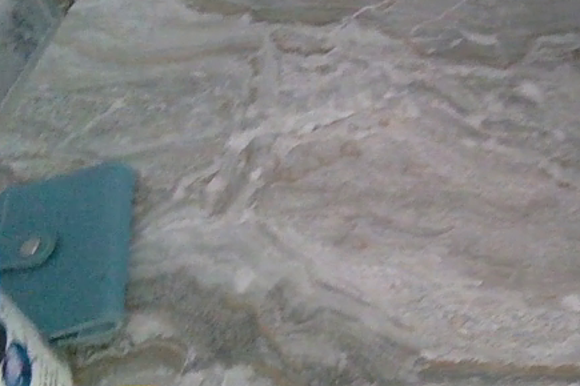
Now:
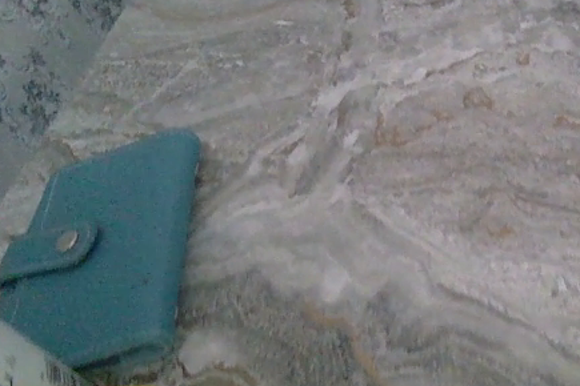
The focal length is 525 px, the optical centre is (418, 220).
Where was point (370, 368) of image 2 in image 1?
[269, 334]
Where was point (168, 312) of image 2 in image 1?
[120, 301]
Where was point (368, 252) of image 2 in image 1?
[268, 258]
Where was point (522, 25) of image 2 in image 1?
[385, 95]
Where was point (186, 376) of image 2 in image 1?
[132, 344]
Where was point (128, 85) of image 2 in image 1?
[61, 116]
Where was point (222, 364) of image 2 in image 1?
[160, 335]
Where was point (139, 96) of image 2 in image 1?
[72, 127]
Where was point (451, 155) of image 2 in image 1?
[329, 190]
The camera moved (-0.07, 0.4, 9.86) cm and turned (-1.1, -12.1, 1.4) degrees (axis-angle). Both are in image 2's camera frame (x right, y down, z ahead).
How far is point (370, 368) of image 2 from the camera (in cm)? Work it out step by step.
In image 1: (269, 334)
Lens distortion: small
With the camera's turn undone = (269, 334) rotated by (1.1, 12.1, -1.4) degrees = (387, 322)
Disparity in y = 322 - 368 = -46 px
Pixels from centre = 322 - 220 = 102 px
Depth = (focal length * move down - pixels from centre * move ahead) / disparity = (525 * 0.4 - 102 * 9.86) / (-46) = (210 - 1005.72) / (-46) = -795.72 / (-46) = 17.3 cm
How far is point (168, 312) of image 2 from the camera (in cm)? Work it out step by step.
In image 1: (120, 301)
Lens distortion: small
With the camera's turn undone = (120, 301) rotated by (1.1, 12.1, -1.4) degrees = (255, 289)
Disparity in x = 255 - 168 = 87 px
Pixels from centre = 255 - 418 = -163 px
Depth = (focal length * move right - pixels from centre * move ahead) / disparity = (525 * (-0.07) - (-163) * 9.86) / 87 = (-36.75 - (-1607.18)) / 87 = 1570.43 / 87 = 18.1 cm
